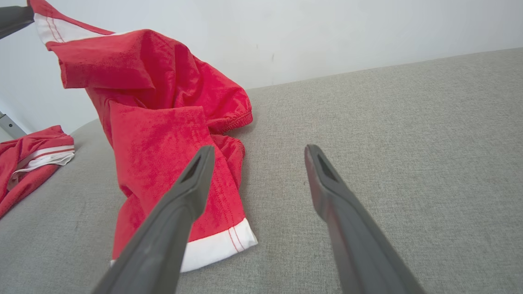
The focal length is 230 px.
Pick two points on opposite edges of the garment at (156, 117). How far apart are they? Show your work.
True size ~ 16.1 cm
Edge pixels: (105, 134), (241, 89)
Size in pixels = sqrt((241 - 105)**2 + (134 - 89)**2) = 143 px
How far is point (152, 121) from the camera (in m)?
0.211
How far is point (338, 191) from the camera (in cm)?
7.8
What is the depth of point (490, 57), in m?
0.338
